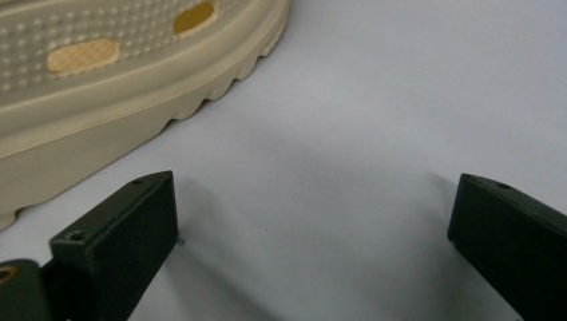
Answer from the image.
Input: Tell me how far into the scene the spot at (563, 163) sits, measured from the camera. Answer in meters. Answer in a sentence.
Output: The spot at (563, 163) sits 0.117 meters from the camera.
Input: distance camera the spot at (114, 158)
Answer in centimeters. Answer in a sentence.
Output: The spot at (114, 158) sits 13.6 centimeters from the camera.
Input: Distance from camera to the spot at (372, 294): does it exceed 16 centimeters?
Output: no
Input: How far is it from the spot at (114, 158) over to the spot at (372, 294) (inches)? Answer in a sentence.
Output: From the spot at (114, 158) to the spot at (372, 294) it is 4.9 inches.
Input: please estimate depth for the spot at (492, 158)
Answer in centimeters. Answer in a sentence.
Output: From the lens, the spot at (492, 158) is about 12.0 centimeters away.
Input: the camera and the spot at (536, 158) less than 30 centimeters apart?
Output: yes
